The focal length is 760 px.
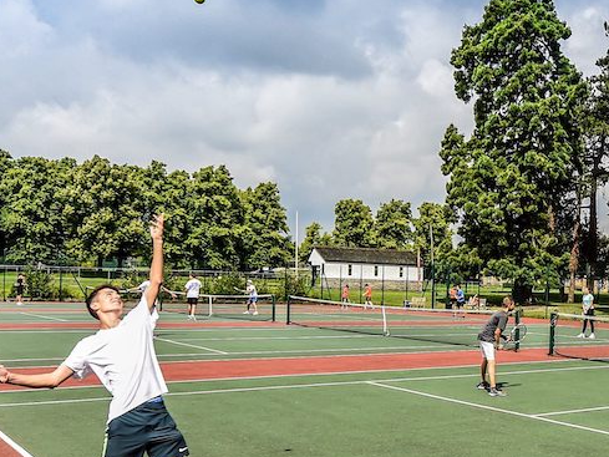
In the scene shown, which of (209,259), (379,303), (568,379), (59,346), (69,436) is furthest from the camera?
(209,259)

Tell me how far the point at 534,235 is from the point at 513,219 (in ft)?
6.55

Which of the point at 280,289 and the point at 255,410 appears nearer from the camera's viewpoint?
the point at 255,410

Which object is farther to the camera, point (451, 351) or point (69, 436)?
point (451, 351)

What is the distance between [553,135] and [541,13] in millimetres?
8055

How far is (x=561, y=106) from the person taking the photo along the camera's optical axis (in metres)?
48.3

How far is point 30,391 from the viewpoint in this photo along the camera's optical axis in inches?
500

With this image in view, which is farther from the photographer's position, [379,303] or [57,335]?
[379,303]

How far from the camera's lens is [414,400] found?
12.8m

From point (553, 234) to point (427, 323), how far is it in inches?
779

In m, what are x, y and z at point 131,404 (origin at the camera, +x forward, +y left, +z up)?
(4.94, 1.12, -1.13)

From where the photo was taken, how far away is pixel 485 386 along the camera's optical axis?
46.1 feet

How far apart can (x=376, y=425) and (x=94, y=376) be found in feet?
20.0

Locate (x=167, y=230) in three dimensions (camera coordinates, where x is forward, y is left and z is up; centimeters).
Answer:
(6906, 1235, -23)

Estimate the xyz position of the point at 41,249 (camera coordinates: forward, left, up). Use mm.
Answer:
(72927, 24964, -2017)

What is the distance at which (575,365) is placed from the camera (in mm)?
19036

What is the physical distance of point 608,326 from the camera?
125ft

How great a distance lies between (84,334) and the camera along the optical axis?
78.9 ft

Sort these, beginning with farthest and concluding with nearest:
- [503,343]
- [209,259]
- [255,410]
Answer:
[209,259], [503,343], [255,410]

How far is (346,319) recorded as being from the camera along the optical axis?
119 ft

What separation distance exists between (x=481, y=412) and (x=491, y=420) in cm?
61

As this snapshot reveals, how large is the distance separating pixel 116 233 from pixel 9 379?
6766 centimetres

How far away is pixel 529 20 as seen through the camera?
159 ft
